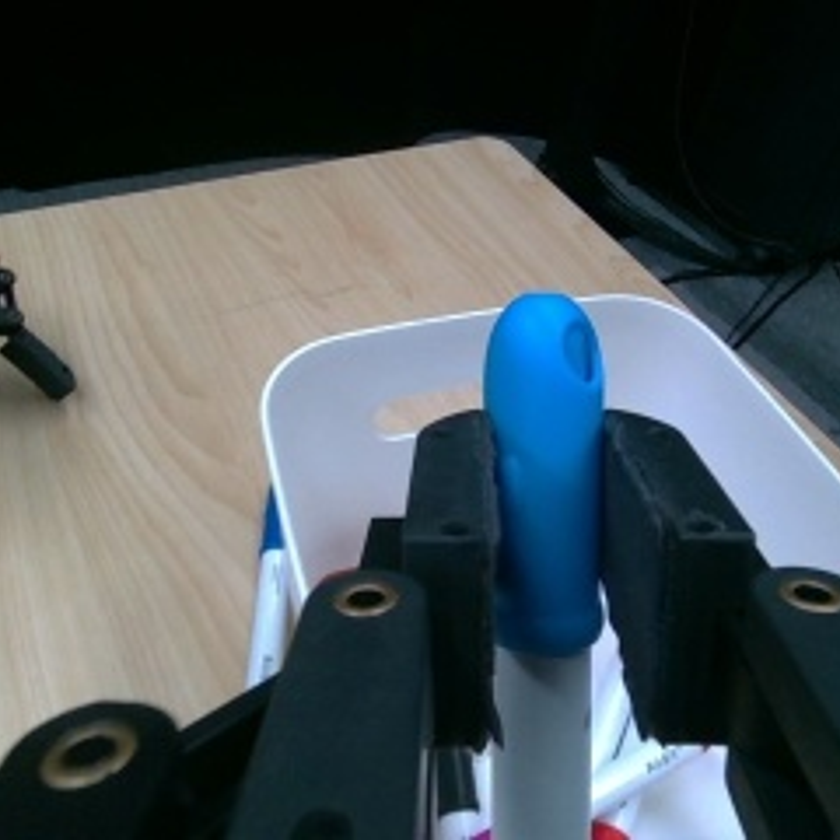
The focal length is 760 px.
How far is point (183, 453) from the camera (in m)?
0.409
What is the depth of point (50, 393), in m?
0.413
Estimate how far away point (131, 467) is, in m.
0.399
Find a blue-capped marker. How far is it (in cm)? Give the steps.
Position in the image: (540, 369)
Edges: (542, 295), (542, 652)
Span in pixels = 652 - 295 = 357 px
True span ≈ 4.7 cm
Depth = focal length · true span / span in pixels = 760 · 4.7 / 357 = 10.0 cm
